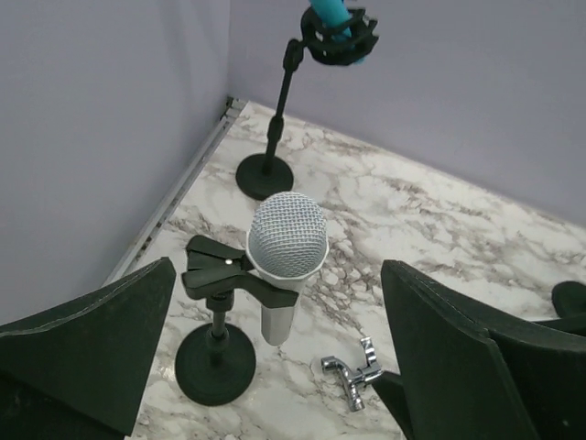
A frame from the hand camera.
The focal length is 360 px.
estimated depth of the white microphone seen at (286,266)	20cm
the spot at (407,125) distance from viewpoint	75cm
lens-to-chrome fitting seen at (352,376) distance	50cm
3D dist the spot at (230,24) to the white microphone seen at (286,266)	65cm
